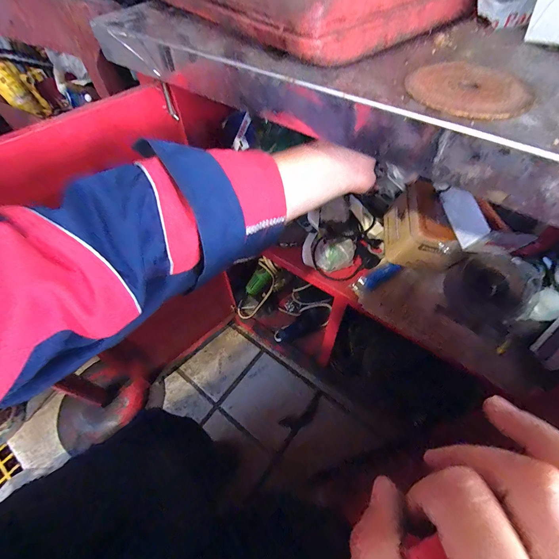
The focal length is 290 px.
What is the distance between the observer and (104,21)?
32.2cm

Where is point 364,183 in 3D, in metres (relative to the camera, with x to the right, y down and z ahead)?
(0.101, -0.114, 0.343)

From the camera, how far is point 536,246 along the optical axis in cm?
43.1

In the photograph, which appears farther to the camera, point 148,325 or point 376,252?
point 148,325

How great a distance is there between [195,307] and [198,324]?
6.0 cm

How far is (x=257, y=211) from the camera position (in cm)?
28.0

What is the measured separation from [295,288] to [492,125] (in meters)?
0.749

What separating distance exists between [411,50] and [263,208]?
19.3 centimetres

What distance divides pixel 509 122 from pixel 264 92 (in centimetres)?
18.6

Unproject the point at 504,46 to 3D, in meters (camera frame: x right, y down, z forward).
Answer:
(0.205, -0.213, 0.266)

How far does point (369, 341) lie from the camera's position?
0.755 m

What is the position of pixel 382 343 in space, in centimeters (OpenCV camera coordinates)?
(26.3, 16.2, 74.0)

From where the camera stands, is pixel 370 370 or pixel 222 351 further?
pixel 222 351

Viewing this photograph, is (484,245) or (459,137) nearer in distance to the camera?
(459,137)

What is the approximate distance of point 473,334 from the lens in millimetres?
435

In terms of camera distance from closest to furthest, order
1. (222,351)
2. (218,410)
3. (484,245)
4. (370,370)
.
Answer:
1. (484,245)
2. (370,370)
3. (218,410)
4. (222,351)

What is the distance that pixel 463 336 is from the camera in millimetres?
440

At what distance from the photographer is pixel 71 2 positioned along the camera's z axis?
393 millimetres

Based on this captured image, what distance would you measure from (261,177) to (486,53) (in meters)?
0.228

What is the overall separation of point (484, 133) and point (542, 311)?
391 mm

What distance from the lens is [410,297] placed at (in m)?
0.483

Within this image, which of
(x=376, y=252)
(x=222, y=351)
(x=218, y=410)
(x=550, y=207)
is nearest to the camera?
(x=550, y=207)

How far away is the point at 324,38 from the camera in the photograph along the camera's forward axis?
8.27 inches
